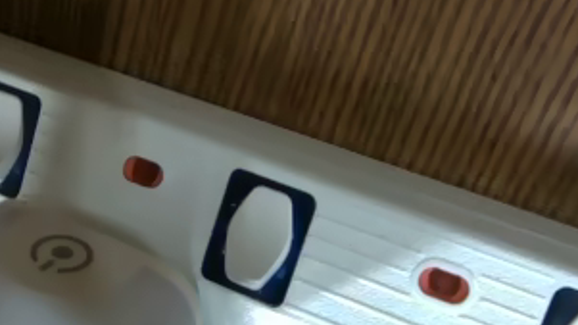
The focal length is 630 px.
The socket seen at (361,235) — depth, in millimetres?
107 mm, roughly.
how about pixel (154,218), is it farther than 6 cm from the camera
yes
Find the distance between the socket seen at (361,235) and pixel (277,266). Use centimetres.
Approximately 1.6 cm.
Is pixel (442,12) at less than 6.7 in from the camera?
yes
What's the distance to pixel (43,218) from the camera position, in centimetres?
10.0 cm or so.
